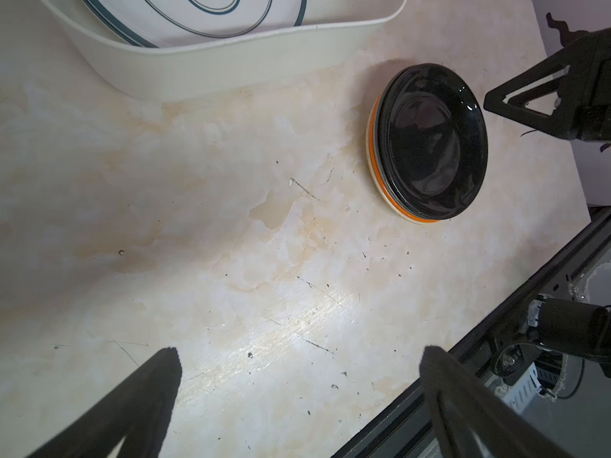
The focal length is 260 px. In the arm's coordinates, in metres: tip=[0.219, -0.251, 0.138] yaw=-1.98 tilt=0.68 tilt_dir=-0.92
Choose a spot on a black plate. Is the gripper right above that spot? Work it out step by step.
Black plate: pixel (430, 123)
Where the gripper would land: (237, 303)
Error right in the picture ≈ 0.199 m
Error up in the picture ≈ 0.168 m
Picture right, in the arm's axes = (cos(yaw), sin(yaw)) = (cos(-1.98), sin(-1.98)) = (-0.398, -0.917)
Picture up, in the arm's axes = (-sin(yaw), cos(yaw)) = (0.917, -0.398)
Move = error right * picture right + error up * picture up = 0.199 * (-0.398, -0.917) + 0.168 * (0.917, -0.398) = (0.075, -0.249) m
Goal = tip + move = (0.219, -0.251) + (0.075, -0.249) = (0.294, -0.500) m
Length of the move = sqrt(0.075^2 + (-0.249)^2) = 0.260 m
Lined up (within 0.02 m)? 0.260 >= 0.02, so no
